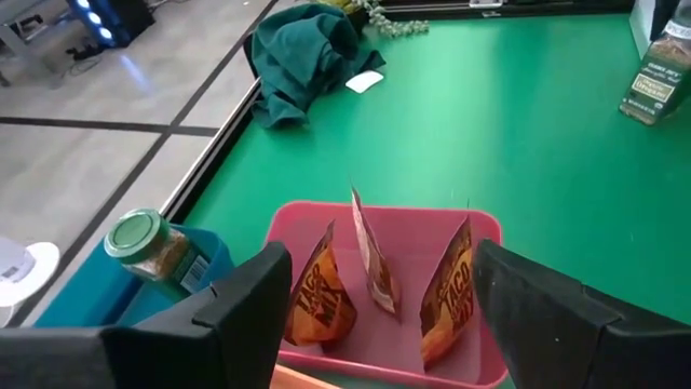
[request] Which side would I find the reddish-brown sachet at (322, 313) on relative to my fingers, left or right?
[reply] left
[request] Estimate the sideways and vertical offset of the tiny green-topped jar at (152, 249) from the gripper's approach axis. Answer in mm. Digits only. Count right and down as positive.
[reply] -162, 73
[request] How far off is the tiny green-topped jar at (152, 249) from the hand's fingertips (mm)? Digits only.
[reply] 227
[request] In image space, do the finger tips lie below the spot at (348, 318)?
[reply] no
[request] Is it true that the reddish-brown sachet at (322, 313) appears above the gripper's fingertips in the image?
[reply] no
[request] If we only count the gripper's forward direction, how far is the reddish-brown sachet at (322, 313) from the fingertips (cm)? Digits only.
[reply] 12.2
